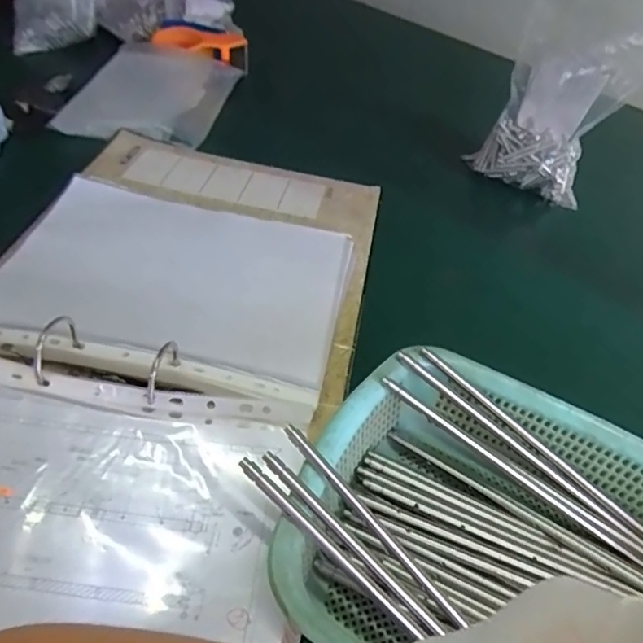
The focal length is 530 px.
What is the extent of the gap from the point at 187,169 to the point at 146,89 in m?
0.146

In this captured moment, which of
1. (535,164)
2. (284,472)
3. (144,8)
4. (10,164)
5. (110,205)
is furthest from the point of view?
(144,8)

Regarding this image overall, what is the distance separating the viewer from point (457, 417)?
412 millimetres

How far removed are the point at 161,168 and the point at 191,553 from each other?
0.447 metres

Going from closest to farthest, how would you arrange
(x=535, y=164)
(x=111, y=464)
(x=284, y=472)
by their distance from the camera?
(x=284, y=472), (x=111, y=464), (x=535, y=164)

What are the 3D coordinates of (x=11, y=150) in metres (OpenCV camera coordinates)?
(-0.347, -0.192, 0.594)

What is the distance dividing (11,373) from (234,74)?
57.8 centimetres

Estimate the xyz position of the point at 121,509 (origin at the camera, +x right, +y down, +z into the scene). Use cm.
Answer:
(-12.4, 11.7, 32.9)

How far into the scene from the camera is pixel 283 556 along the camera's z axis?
10.93 inches

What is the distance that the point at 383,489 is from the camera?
1.195 feet

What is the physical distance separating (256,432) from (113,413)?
0.100m

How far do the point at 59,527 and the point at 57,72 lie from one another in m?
0.606

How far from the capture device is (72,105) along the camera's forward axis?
0.635 meters

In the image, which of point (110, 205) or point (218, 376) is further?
point (110, 205)

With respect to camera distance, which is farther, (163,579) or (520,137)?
(520,137)

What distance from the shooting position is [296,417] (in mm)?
370

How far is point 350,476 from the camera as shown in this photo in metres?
0.371

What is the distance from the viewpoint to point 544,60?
652 mm

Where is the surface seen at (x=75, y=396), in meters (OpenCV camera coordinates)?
(-0.171, 0.052, 0.368)

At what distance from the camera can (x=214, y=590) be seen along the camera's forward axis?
30.3 cm

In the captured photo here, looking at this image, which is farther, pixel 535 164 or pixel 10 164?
pixel 535 164

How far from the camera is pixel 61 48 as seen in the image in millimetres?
745

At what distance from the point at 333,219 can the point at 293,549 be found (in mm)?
408
